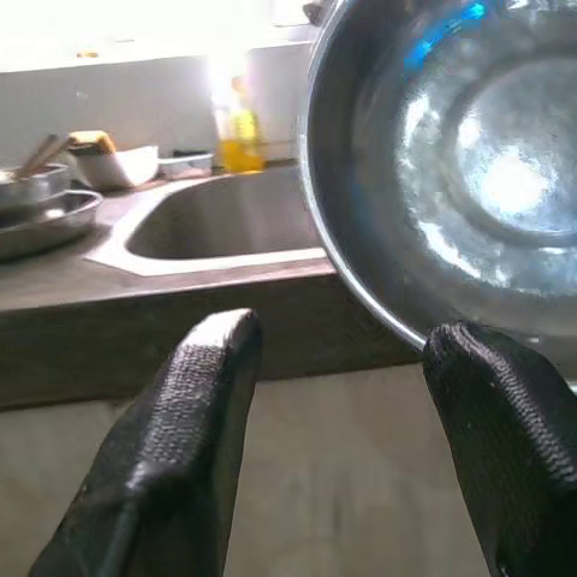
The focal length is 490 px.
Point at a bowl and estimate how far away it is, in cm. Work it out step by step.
Position in the image: (124, 168)
Endpoints: (78, 174), (158, 164)
Size in pixels = √((158 − 78)² + (174 − 164)²) = 81 px
True size ≈ 12.0 cm
Depth = focal length × true size / size in pixels = 490 × 12.0 / 81 = 72.6 cm
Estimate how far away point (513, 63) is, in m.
0.164
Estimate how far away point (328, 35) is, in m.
0.149
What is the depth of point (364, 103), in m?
0.169
